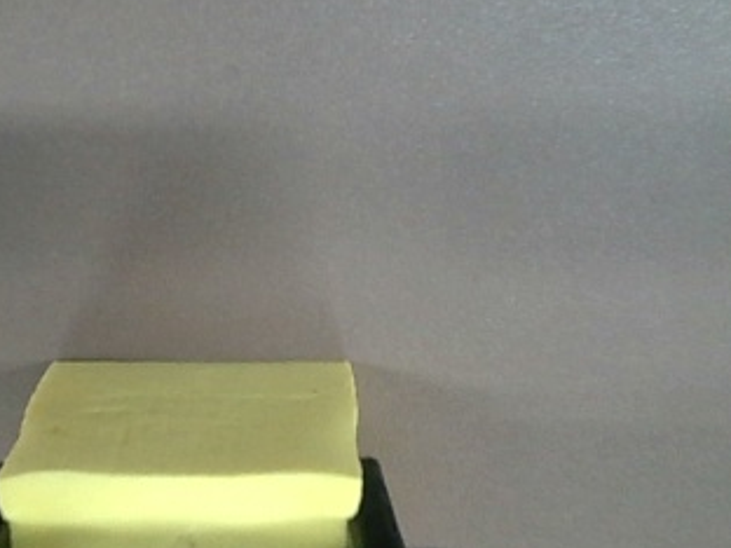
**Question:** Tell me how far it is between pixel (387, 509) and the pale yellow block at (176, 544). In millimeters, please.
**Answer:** 32mm.

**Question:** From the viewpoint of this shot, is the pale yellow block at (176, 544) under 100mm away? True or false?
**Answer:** False.

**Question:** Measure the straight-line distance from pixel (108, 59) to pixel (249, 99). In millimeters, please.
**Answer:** 29mm.

